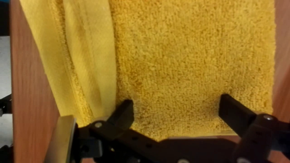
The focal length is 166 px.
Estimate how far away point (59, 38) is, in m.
0.132
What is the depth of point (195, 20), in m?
0.133
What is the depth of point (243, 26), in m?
0.136
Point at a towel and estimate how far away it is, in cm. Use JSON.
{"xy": [186, 52], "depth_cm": 13.8}
